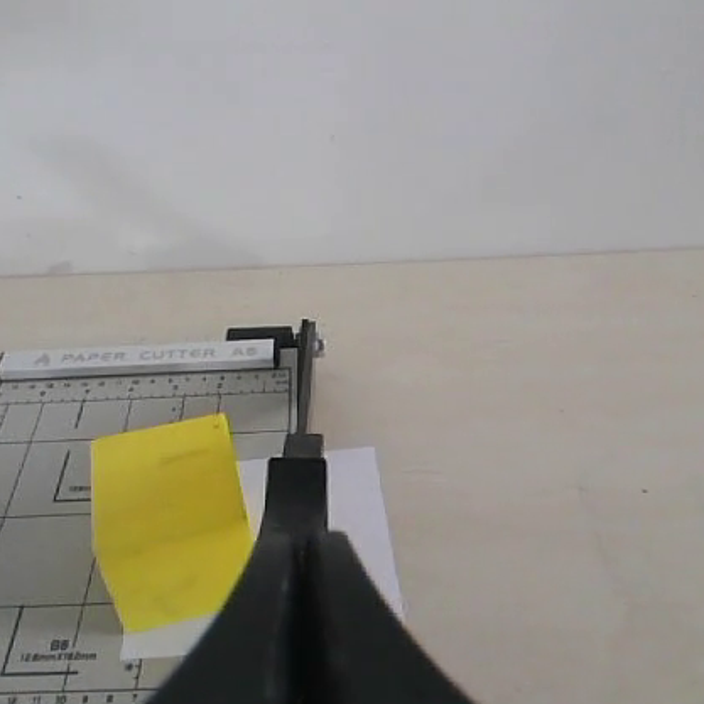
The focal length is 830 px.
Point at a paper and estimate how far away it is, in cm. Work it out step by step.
Position in the image: (169, 514)
Opposite edges: (149, 429), (190, 621)
Span in pixels = √((190 - 149)² + (621 - 429)²) = 196 px
Real span ≈ 8.4 cm
Distance from the camera = focal length · real span / span in pixels = 830 · 8.4 / 196 = 35.6 cm
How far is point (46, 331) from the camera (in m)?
0.59
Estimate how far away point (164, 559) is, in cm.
33.0
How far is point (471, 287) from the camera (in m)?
0.59
